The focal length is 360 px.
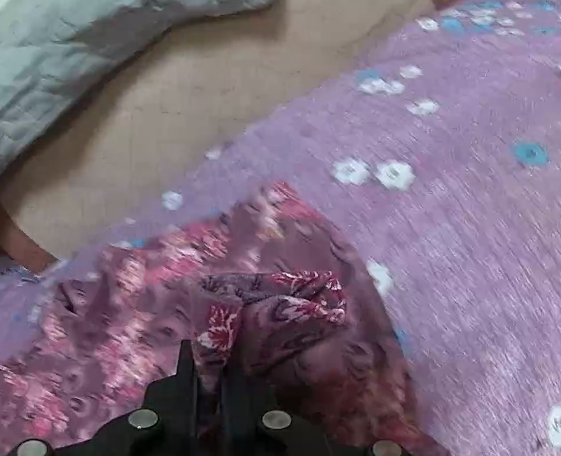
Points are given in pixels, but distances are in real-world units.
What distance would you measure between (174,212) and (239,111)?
0.137 m

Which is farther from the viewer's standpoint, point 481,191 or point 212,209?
point 212,209

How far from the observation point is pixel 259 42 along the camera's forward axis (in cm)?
34.8

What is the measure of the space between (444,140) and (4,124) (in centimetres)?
40.3

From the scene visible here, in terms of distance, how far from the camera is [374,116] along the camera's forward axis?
0.906ft

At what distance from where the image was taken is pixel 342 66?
373 mm

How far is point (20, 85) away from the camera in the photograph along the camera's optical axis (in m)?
0.270

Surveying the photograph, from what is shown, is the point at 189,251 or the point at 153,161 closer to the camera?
the point at 189,251

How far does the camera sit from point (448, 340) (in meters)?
0.150

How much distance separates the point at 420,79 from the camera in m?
0.275

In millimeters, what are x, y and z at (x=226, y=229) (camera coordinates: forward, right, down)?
(240, -36, 1)

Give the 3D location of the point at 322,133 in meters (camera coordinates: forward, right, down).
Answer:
(0.296, 0.037, -0.079)

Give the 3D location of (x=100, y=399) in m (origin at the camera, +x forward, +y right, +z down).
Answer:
(0.198, -0.116, 0.114)

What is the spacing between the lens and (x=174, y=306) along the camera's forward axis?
0.708 feet

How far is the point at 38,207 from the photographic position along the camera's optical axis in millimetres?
401

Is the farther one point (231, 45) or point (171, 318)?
point (231, 45)

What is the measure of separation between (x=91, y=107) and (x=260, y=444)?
394 millimetres

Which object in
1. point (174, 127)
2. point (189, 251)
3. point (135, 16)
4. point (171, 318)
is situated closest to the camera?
point (171, 318)

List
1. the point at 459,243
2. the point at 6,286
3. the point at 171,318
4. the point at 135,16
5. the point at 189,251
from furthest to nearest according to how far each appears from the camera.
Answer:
the point at 6,286 > the point at 135,16 > the point at 189,251 > the point at 171,318 > the point at 459,243

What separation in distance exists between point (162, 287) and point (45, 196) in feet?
0.942

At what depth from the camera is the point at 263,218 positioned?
222mm

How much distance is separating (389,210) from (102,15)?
11.64 inches

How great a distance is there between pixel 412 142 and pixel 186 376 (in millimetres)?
211
